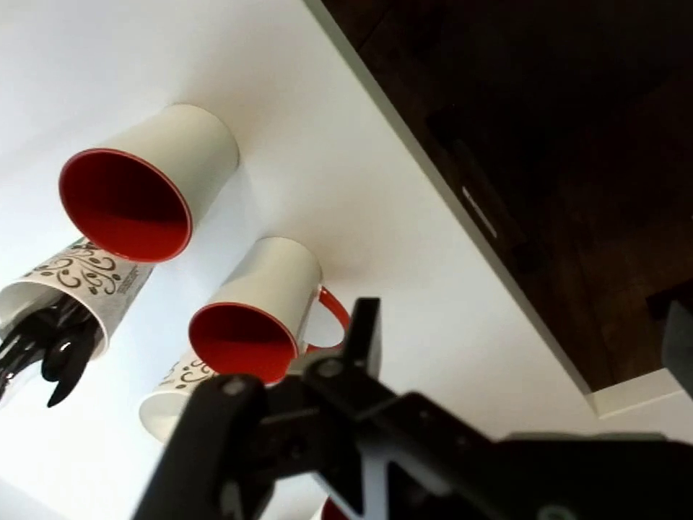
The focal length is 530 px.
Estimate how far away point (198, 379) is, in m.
0.480
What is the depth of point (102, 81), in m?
0.431
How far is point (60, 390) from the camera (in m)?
0.424
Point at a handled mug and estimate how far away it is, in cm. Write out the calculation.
Pixel: (288, 278)
Edges: (204, 361), (321, 270)
Apparent size = √((321 - 204)² + (361 - 270)²) = 148 px
Physical size ≈ 13.0 cm
Depth = focal length · physical size / apparent size = 530 · 13.0 / 148 = 46.6 cm
